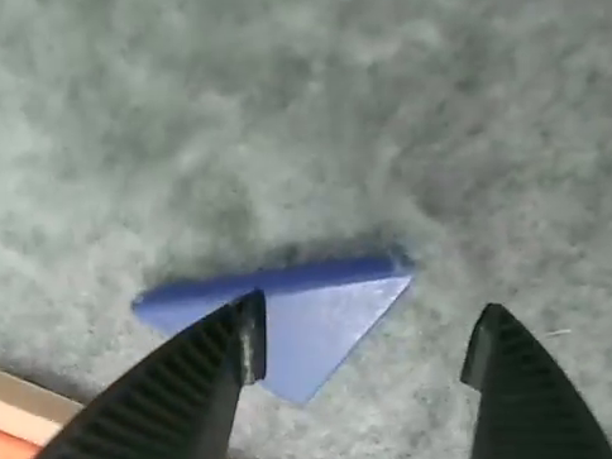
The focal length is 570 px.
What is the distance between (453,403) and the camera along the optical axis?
0.492 feet

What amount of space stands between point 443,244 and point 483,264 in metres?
0.01

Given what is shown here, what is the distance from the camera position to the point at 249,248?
0.13 metres

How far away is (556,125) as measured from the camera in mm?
113

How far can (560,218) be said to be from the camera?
12.2cm

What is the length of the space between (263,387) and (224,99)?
73 millimetres

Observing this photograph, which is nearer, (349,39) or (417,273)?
(349,39)

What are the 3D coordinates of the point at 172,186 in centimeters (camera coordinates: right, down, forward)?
(-3.0, -1.0, 12.6)

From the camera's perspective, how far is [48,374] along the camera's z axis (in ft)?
0.51

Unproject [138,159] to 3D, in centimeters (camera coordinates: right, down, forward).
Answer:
(-3.7, -1.5, 12.4)

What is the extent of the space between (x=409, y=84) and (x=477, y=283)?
0.160 ft

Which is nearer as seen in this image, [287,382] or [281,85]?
[281,85]

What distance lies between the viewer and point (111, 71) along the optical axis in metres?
0.12

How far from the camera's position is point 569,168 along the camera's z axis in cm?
11.7

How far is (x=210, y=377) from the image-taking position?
10.1 cm

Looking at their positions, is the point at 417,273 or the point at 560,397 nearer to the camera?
the point at 560,397

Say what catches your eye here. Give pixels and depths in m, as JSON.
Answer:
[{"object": "blue-violet wooden triangle", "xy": [307, 306], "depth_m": 0.131}]

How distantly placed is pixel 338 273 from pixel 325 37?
0.167 feet
